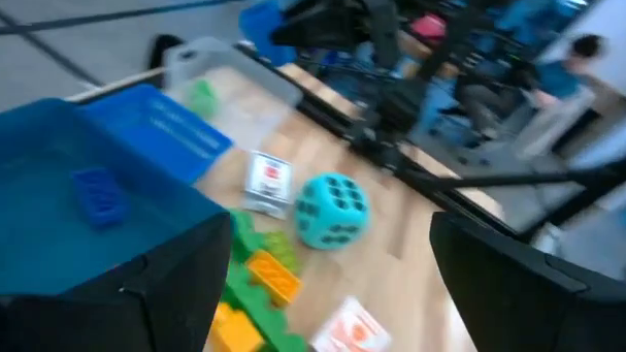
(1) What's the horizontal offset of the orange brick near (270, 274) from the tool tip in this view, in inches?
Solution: left: 2.1
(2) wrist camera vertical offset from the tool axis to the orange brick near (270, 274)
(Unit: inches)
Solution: down: 7.6
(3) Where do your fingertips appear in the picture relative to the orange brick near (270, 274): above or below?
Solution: above
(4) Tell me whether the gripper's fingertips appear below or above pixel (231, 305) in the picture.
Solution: above
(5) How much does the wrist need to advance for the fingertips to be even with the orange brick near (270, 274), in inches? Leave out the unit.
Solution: 9.0
